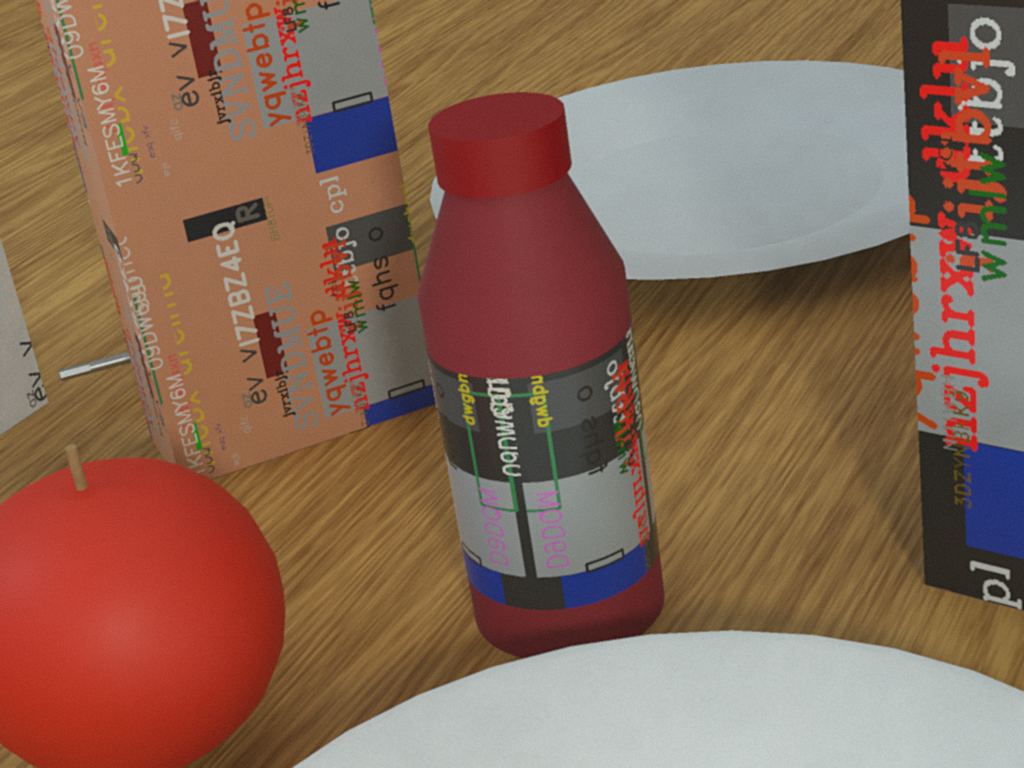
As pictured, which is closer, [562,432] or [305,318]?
[562,432]

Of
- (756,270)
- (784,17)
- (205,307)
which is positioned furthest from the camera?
(784,17)

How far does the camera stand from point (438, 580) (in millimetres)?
471

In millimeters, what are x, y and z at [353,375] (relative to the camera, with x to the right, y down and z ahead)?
(-47, -3, 541)

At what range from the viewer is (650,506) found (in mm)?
432

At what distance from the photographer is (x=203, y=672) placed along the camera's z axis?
0.385m

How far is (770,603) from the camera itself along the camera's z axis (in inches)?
17.37

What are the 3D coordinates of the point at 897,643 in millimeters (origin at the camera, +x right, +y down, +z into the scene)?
(89, 60, 420)

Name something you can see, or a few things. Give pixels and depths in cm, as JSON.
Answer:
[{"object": "plate", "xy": [741, 165], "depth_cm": 68.7}]

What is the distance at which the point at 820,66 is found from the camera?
2.427 ft

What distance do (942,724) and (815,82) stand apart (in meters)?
0.415

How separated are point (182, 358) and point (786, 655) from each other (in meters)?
0.211

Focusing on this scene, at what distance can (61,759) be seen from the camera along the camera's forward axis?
388mm

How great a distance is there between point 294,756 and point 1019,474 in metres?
0.176

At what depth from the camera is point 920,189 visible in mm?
389

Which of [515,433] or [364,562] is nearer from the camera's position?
[515,433]

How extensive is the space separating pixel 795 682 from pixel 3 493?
0.270 meters

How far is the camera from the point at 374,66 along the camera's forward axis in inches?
19.96
